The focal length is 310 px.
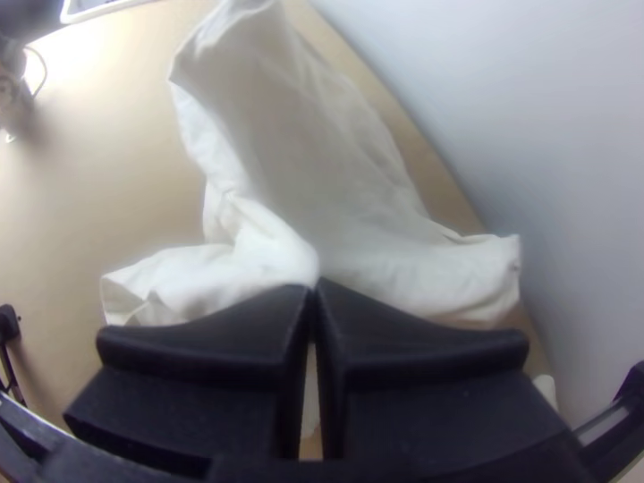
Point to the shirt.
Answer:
(332,197)

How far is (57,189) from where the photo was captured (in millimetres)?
303

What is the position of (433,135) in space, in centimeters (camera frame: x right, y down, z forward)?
(25.1, -23.1, 62.4)

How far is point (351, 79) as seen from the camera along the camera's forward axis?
524mm

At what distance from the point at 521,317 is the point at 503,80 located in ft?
1.415

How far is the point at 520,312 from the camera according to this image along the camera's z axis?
0.469 m

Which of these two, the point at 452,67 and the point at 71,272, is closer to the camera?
the point at 71,272

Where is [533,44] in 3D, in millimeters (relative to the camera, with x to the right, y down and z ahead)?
(361, -313, 340)

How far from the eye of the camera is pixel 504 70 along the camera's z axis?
0.413 metres

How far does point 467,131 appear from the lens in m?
0.547

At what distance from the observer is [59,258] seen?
0.926 ft

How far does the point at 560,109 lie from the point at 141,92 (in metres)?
0.692

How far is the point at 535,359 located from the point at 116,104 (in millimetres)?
851

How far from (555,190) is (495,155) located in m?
0.140

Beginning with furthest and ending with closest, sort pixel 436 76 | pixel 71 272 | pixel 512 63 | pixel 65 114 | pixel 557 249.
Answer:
pixel 436 76
pixel 557 249
pixel 512 63
pixel 65 114
pixel 71 272

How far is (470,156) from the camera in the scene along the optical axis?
57.0cm

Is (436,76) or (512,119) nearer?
(512,119)

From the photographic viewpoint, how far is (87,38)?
38.1 centimetres
